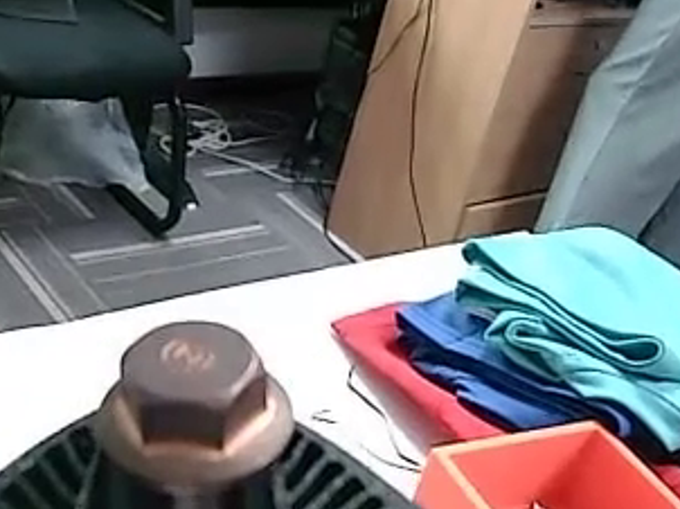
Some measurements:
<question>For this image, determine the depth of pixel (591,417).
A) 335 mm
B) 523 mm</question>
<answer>B</answer>
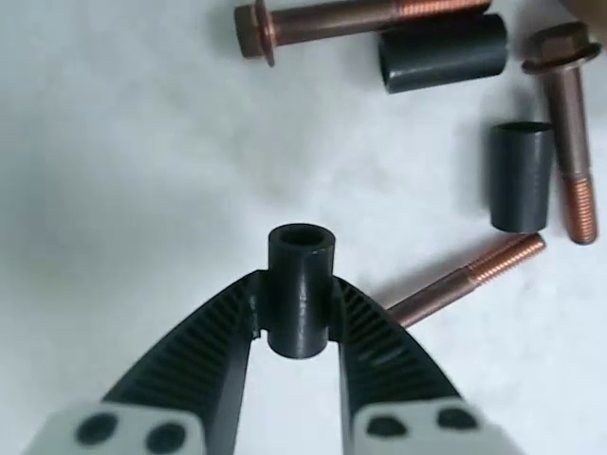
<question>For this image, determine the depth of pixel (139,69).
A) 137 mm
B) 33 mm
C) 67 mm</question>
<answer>A</answer>
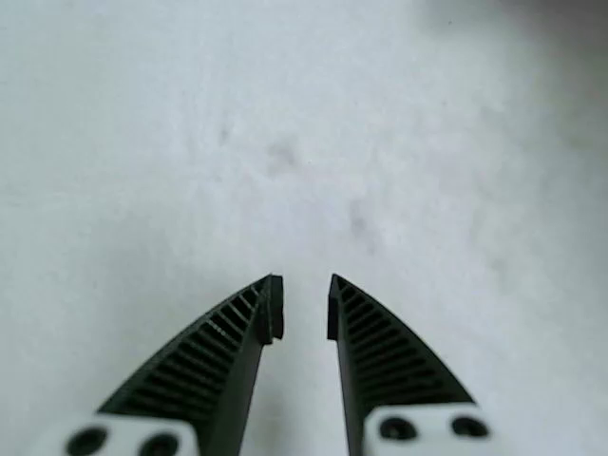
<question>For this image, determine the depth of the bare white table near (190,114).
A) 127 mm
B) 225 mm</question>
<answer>B</answer>
